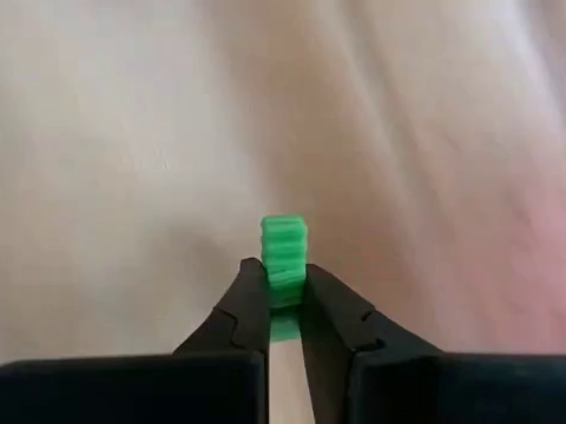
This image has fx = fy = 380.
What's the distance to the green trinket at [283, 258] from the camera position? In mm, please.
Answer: I'd say 96 mm.
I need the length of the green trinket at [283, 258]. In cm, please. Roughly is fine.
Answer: I'd say 3 cm.
